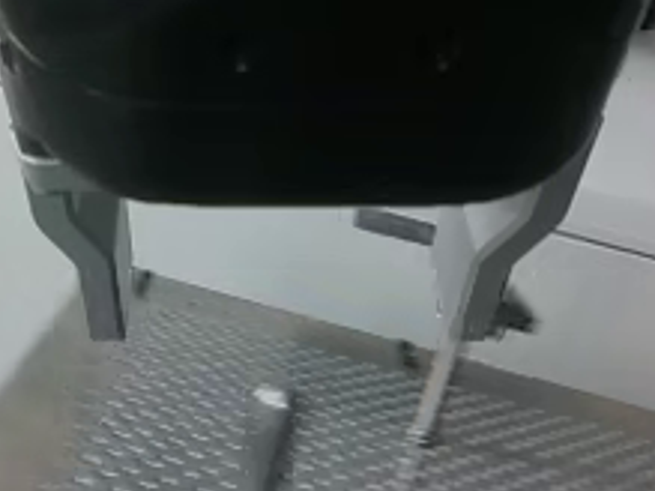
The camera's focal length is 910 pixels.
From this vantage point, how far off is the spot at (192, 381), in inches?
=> ~22.2 inches.
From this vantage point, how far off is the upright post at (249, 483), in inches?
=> ~9.1 inches.
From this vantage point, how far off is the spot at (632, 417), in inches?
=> ~28.6 inches.
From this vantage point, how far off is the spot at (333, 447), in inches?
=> ~21.2 inches.
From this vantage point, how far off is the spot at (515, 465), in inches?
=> ~23.2 inches.
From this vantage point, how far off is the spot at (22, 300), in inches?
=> ~47.5 inches.
